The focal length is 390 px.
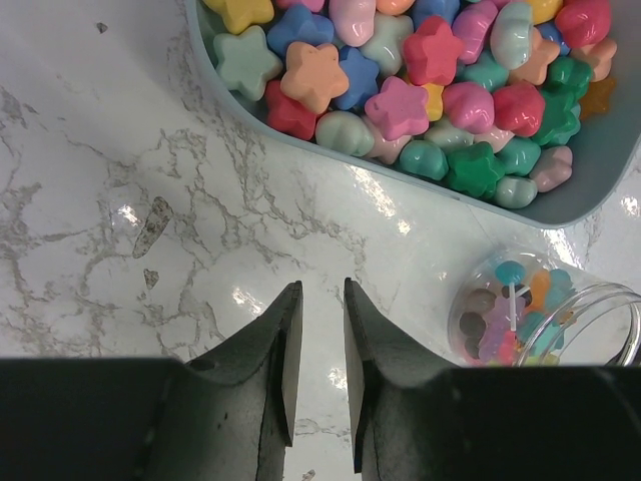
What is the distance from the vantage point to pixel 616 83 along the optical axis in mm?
178

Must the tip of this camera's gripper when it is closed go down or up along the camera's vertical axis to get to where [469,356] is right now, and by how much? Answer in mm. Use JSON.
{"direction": "down", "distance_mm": 46}

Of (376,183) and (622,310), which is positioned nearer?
(376,183)

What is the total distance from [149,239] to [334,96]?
91mm

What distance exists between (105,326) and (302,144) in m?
0.11

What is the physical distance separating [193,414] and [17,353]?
15.5cm

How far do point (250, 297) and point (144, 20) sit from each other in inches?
4.53

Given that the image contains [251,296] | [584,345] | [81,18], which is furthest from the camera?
[584,345]

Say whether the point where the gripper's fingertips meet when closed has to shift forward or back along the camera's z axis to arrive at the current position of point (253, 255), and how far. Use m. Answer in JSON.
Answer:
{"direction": "forward", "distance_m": 0.025}

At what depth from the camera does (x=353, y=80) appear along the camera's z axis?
14.3 centimetres

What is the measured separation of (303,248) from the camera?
181 millimetres

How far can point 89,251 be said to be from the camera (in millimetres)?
151

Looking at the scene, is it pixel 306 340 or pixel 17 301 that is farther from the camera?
pixel 306 340

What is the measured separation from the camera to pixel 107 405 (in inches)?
1.26

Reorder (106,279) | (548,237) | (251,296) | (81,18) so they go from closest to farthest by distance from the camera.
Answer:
(81,18) → (106,279) → (251,296) → (548,237)

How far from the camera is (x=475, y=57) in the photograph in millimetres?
157

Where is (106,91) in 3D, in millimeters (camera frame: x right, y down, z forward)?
(-78, -53, 137)

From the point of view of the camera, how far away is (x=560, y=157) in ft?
0.60

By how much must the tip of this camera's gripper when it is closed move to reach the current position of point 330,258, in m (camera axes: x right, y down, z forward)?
(0.003, -0.011, 0.038)

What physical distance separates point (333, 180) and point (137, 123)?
3.19 inches

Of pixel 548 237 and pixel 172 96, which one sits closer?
pixel 172 96

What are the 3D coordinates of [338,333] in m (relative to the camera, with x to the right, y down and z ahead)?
(0.006, 0.047, 0.202)

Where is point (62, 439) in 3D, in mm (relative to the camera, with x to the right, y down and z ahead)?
(-20, 15, 30)

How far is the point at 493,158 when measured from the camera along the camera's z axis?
16.0 centimetres

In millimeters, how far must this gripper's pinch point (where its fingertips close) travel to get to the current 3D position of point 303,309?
45

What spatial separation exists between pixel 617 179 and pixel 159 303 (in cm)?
20.8

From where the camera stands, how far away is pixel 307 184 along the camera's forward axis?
6.79 inches
